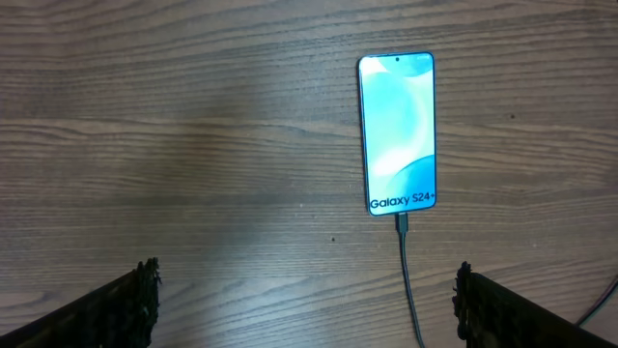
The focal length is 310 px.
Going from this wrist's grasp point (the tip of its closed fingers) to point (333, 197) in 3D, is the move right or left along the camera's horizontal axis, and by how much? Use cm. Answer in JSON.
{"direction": "right", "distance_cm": 2.5}

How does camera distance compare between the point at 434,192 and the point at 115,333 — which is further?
the point at 434,192

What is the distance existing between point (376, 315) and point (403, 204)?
136mm

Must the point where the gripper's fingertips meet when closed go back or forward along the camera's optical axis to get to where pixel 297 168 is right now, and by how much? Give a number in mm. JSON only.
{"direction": "forward", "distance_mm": 215}

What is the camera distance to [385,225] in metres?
0.337

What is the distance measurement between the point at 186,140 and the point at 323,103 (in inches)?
5.23

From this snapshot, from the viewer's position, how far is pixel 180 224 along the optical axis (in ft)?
0.997

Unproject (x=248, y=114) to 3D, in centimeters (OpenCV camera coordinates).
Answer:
(-5.7, -5.6, 29.3)

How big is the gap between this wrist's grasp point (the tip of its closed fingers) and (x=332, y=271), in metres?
0.254

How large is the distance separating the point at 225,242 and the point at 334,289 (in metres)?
0.129

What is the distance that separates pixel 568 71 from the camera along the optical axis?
0.333 metres

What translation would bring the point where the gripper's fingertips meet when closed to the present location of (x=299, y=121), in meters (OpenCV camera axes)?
(-0.009, -0.085, 0.206)

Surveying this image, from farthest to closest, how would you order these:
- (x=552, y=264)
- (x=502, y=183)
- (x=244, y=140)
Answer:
(x=552, y=264), (x=502, y=183), (x=244, y=140)

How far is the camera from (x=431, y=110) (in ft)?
1.016

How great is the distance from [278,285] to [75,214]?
0.206 meters

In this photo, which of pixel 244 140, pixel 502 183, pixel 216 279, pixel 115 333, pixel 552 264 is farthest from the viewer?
pixel 552 264

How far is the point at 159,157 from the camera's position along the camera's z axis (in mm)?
289

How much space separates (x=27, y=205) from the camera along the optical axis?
0.921 feet

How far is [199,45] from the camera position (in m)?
0.276

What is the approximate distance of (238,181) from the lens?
304mm

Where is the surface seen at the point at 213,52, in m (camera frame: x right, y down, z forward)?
(-0.085, -0.109, 0.279)

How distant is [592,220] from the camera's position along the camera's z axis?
376 millimetres

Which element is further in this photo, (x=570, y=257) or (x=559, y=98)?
(x=570, y=257)

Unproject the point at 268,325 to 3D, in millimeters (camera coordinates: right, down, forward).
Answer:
(-44, 164, 340)

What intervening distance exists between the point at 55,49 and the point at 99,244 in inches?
6.89

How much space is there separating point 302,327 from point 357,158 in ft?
0.644

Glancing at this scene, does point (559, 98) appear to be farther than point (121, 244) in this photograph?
Yes
